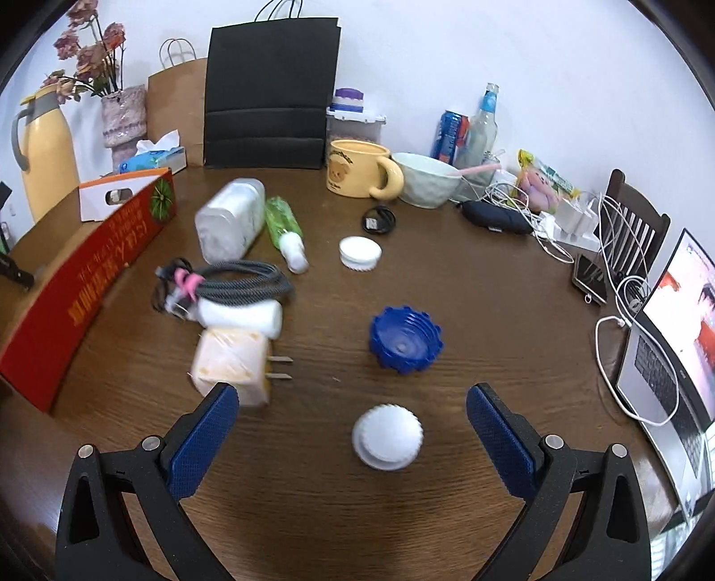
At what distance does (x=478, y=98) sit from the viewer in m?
0.445

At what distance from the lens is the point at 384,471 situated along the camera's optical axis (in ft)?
0.458

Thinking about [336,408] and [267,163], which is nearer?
[336,408]

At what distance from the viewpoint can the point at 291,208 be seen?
0.351 metres

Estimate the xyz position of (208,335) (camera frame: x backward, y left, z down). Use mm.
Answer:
(-153, 90, 20)

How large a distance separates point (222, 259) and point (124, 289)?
0.116 meters

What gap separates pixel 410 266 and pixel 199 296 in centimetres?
20.7

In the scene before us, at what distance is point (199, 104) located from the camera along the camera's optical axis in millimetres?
398

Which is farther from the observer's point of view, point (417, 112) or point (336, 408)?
point (417, 112)

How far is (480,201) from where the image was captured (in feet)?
1.355

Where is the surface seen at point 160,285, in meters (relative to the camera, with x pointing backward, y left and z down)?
(-0.167, 0.142, -0.013)

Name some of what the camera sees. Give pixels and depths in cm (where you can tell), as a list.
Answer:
- cream plug adapter (233,362): 14.4 cm
- bundled cable (224,282)
- blue ribbed lid (405,340): 19.0 cm
- green bottle (286,230): 26.1 cm
- clear jar (230,217)
- yellow mug (353,172): 37.0 cm

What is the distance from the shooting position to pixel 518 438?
0.219 feet

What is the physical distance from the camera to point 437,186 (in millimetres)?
367

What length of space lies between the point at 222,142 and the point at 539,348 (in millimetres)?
609

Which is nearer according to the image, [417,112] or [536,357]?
[536,357]

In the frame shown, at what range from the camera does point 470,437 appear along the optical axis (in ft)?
0.520

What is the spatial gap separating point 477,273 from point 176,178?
550 mm
